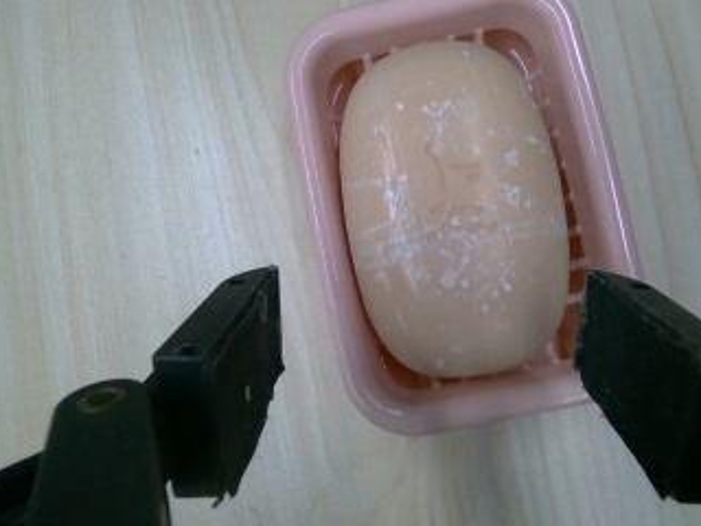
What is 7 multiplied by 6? 42
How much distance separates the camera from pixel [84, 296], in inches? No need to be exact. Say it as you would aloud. seven inches
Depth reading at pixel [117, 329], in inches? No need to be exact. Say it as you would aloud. seven inches
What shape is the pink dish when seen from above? A rounded rectangle
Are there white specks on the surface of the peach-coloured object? Yes, it has white specks on its surface.
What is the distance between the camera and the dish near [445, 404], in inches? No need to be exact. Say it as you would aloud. five inches
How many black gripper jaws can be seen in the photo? Two
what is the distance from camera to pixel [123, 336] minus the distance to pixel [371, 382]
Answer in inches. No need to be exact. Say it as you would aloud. two inches
